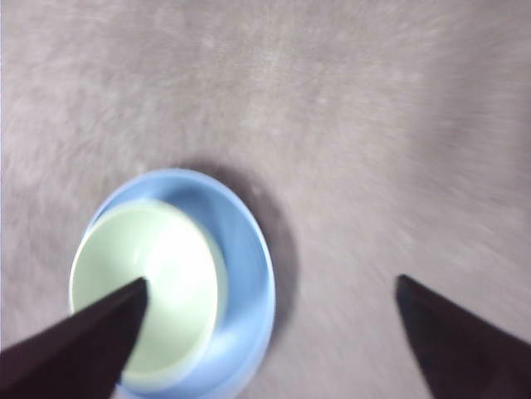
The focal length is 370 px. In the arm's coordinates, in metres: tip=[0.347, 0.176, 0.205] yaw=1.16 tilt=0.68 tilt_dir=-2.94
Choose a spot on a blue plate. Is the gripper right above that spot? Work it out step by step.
Blue plate: pixel (235, 353)
Where the gripper would land: (368, 274)
Error right in the picture ≈ -0.107 m
Error up in the picture ≈ -0.065 m
Picture right, in the arm's axes = (cos(yaw), sin(yaw)) = (cos(1.16), sin(1.16)) = (0.399, 0.917)
Picture up, in the arm's axes = (-sin(yaw), cos(yaw)) = (-0.917, 0.399)
Move = error right · picture right + error up · picture up = -0.107 · (0.399, 0.917) + (-0.065) · (-0.917, 0.399) = (0.017, -0.124) m
Goal = tip + move = (0.347, 0.176) + (0.017, -0.124) = (0.364, 0.052) m
Length of the move = √(0.017² + (-0.124)²) = 0.125 m
Lined up (within 0.02 m)? 0.125 ≥ 0.02, so no
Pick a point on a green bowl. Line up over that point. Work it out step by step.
Green bowl: pixel (148, 240)
Where the gripper would land: (368, 274)
Error right in the picture ≈ -0.182 m
Error up in the picture ≈ 0.025 m
Picture right, in the arm's axes = (cos(yaw), sin(yaw)) = (cos(1.16), sin(1.16)) = (0.399, 0.917)
Picture up, in the arm's axes = (-sin(yaw), cos(yaw)) = (-0.917, 0.399)
Move = error right · picture right + error up · picture up = -0.182 · (0.399, 0.917) + 0.025 · (-0.917, 0.399) = (-0.096, -0.157) m
Goal = tip + move = (0.347, 0.176) + (-0.096, -0.157) = (0.251, 0.019) m
Length of the move = √((-0.096)² + (-0.157)²) = 0.184 m
Lined up before moving (within 0.02 m)? 0.184 ≥ 0.02, so no
